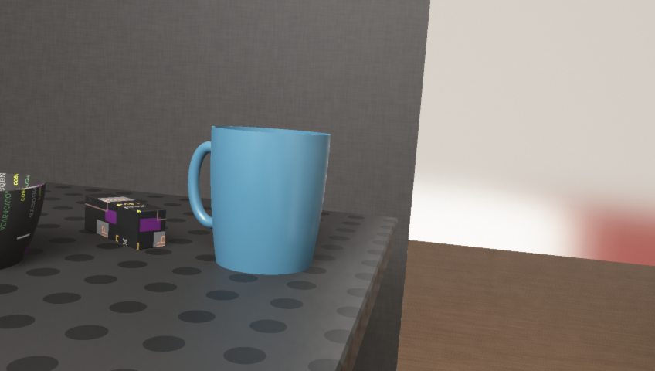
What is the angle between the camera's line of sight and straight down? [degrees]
83

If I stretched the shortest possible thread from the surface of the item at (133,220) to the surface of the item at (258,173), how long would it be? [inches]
0.9

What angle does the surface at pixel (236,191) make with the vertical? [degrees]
4

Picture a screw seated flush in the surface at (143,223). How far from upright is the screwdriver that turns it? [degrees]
90

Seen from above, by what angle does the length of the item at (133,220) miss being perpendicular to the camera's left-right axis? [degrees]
48

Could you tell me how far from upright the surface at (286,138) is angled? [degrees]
0

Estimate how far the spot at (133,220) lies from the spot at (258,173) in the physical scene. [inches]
5.5

